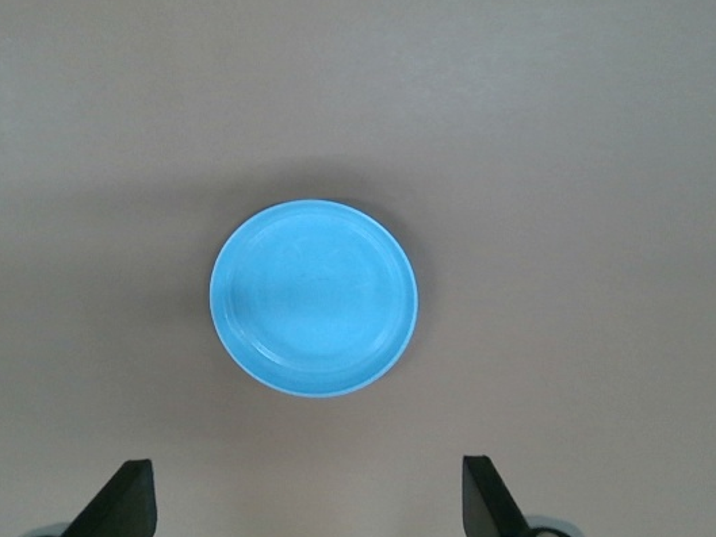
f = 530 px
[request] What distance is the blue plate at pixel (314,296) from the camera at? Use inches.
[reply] 20.2 inches
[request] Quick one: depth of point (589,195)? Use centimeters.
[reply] 48.7 centimeters
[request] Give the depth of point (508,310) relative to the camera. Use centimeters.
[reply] 51.9 centimeters
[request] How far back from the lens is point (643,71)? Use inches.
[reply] 18.0 inches
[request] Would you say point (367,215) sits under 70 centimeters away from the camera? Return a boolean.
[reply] true
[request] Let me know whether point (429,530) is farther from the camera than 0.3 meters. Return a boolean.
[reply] true
